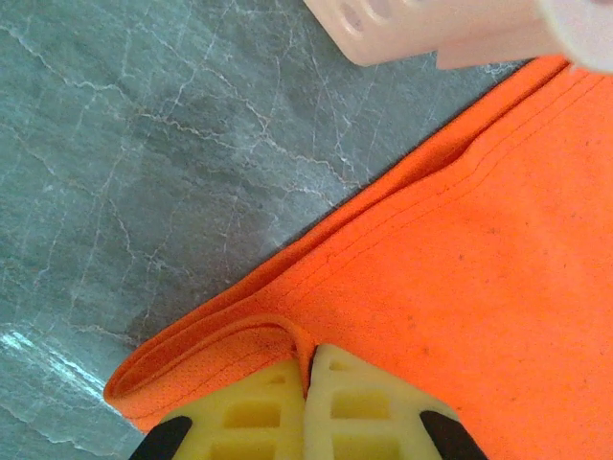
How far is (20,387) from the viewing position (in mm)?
121

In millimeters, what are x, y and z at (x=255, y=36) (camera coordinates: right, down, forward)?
(-14, -59, 115)

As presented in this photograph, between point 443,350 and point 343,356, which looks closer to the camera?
point 343,356

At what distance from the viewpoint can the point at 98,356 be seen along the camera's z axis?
12.5cm

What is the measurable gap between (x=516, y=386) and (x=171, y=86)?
203mm

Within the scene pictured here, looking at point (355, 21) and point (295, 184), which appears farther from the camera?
point (295, 184)

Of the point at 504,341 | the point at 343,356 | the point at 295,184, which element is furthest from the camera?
the point at 504,341

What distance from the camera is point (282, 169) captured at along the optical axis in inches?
5.01

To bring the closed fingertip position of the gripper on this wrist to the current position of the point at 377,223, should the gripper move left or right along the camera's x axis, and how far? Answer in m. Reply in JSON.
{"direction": "right", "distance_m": 0.027}

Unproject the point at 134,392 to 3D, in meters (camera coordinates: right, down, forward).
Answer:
(-0.053, 0.051, 0.119)

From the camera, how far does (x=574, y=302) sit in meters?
0.180

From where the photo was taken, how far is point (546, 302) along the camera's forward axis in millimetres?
175

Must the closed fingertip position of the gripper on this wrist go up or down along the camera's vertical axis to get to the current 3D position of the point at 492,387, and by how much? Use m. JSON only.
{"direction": "down", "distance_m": 0.041}

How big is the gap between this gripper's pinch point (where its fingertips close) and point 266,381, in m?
0.020

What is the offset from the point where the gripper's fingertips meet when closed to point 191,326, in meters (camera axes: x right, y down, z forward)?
(-0.039, -0.002, 0.034)

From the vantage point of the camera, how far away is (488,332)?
0.171 meters

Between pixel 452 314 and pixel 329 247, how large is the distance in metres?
0.068

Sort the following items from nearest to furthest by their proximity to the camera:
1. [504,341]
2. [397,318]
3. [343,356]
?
1. [343,356]
2. [397,318]
3. [504,341]

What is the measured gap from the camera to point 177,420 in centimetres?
6.3

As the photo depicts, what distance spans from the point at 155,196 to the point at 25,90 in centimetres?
4.4

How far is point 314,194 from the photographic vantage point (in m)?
0.133

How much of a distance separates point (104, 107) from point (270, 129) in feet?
0.161

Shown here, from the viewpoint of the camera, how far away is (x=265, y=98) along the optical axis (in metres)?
0.120

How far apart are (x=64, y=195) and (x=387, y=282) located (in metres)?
0.115

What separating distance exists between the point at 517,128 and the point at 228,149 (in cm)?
11.2

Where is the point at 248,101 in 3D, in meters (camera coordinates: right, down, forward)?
(-0.017, -0.041, 0.119)

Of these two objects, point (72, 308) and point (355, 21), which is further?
point (72, 308)
